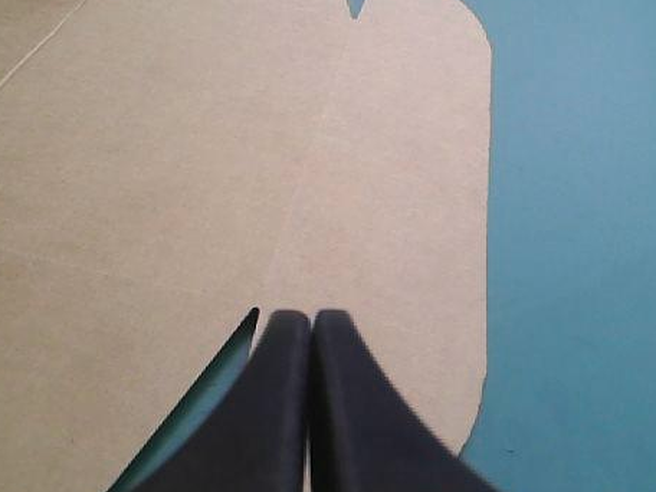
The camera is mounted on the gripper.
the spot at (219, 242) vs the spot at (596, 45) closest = spot at (219, 242)
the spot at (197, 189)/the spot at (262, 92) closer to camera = spot at (197, 189)
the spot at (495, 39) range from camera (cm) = 52.1
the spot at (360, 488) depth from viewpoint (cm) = 7.3
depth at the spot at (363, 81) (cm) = 46.1
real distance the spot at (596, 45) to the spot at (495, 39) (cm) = 7.8
